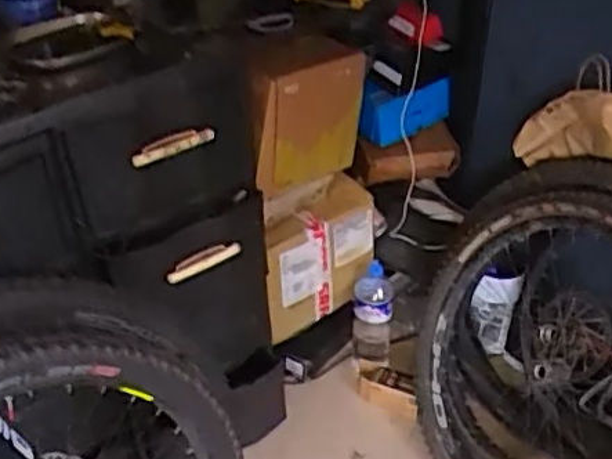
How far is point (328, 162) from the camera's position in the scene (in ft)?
5.05

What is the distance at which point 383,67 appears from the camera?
158.2cm

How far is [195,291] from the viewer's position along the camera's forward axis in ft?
4.36

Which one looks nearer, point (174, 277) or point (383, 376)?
point (174, 277)

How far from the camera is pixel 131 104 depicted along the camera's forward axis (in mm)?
1173

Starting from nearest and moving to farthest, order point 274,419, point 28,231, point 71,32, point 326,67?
point 28,231 → point 71,32 → point 326,67 → point 274,419

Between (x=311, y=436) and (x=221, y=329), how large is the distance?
379mm

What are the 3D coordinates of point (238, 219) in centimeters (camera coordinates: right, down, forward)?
(-11.3, -1.6, 137.4)

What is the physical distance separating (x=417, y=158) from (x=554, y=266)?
0.35 m

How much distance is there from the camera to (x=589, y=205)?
1332 mm

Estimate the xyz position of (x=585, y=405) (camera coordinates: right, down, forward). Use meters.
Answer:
(0.593, 0.373, 1.629)

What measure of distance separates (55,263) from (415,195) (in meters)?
0.84

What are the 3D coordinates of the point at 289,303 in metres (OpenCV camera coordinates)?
(-0.033, 0.152, 1.638)

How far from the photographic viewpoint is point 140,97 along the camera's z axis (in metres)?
1.17

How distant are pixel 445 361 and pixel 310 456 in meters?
0.35

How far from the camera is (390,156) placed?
162.1 cm

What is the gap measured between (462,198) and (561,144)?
11.90 inches

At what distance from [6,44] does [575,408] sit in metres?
1.26

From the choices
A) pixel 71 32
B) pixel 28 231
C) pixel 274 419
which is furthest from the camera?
pixel 274 419

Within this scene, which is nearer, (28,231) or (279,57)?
(28,231)

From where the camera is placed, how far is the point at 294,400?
1754 mm

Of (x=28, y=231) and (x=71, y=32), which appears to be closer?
(x=28, y=231)

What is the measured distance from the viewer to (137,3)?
1.36 m
